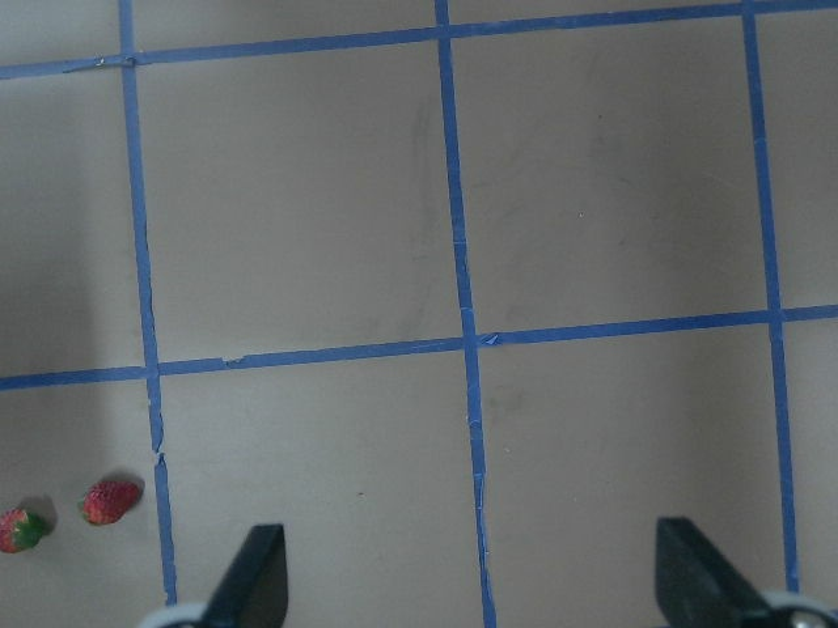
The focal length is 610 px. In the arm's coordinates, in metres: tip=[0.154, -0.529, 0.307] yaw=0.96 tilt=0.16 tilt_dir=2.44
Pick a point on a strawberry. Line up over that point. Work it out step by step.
Strawberry: at (109, 497)
Spot straight below the gripper: (436, 413)
Error right in the picture ~ -0.238 m
Error up in the picture ~ -0.053 m
Picture right, in the arm's axes = (cos(yaw), sin(yaw)) = (cos(0.96), sin(0.96)) = (0.574, 0.819)
Picture up, in the arm's axes = (-sin(yaw), cos(yaw)) = (-0.819, 0.574)
Move = error right * picture right + error up * picture up = -0.238 * (0.574, 0.819) + (-0.053) * (-0.819, 0.574) = (-0.093, -0.225) m
New position = tip + move = (0.154, -0.529) + (-0.093, -0.225) = (0.061, -0.754) m
Length of the move = sqrt((-0.093)**2 + (-0.225)**2) = 0.243 m
Lined up already (within 0.02 m)? 0.243 >= 0.02, so no
